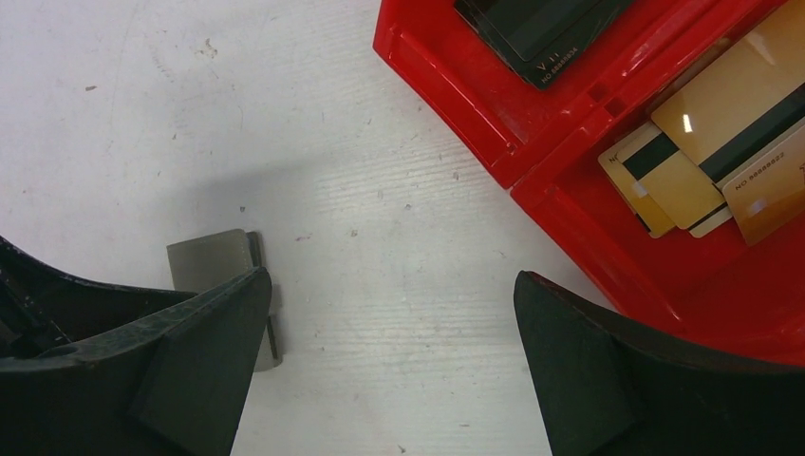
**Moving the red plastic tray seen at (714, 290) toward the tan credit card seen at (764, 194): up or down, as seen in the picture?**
Up

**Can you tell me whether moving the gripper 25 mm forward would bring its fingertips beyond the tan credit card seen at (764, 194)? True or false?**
False

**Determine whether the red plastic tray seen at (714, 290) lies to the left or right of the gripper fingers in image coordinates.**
Right

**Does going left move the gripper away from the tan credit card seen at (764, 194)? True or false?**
True

